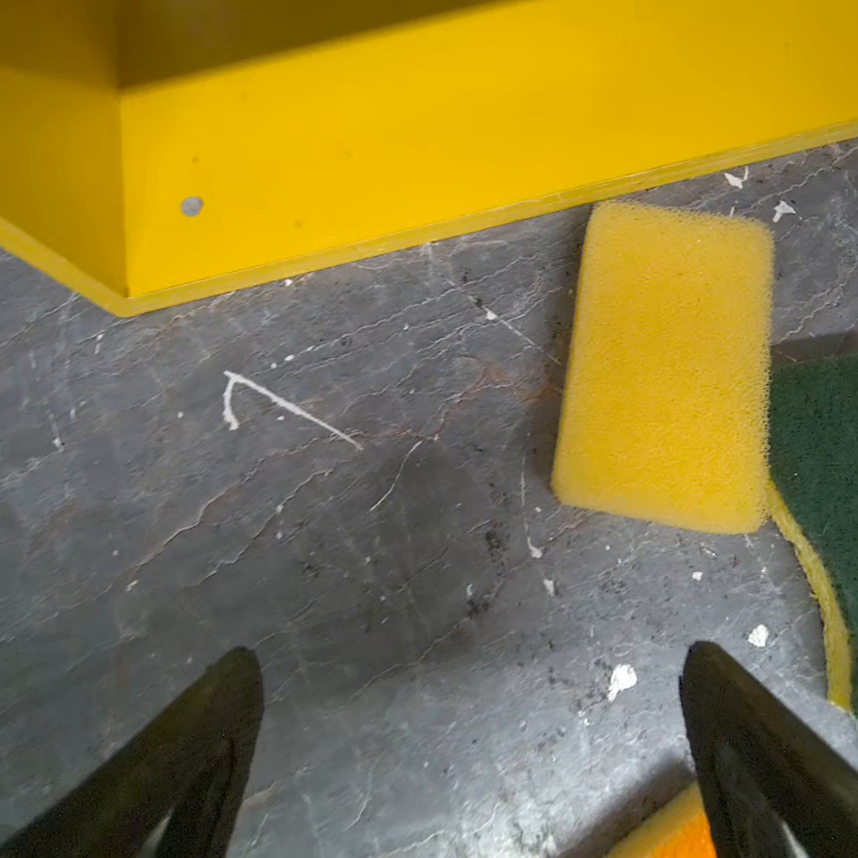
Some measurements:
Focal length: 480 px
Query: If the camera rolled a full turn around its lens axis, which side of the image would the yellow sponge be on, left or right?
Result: right
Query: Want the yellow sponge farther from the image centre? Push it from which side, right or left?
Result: left
